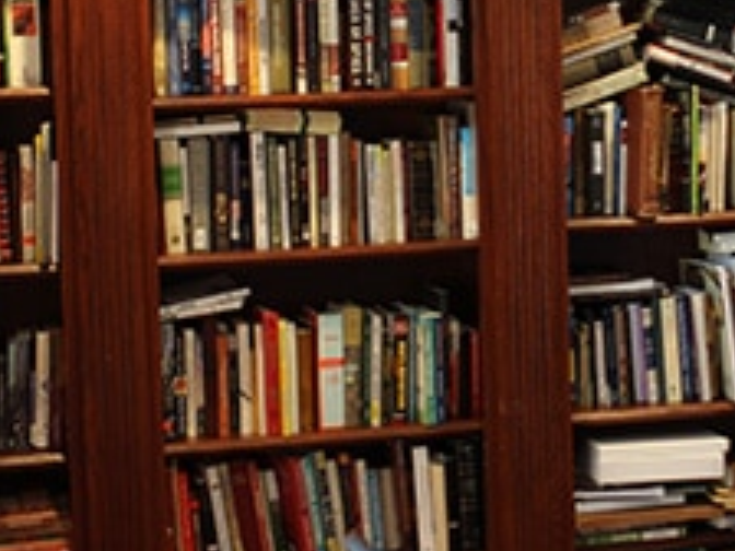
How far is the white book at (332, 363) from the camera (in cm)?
438.7
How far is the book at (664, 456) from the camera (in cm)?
454.3
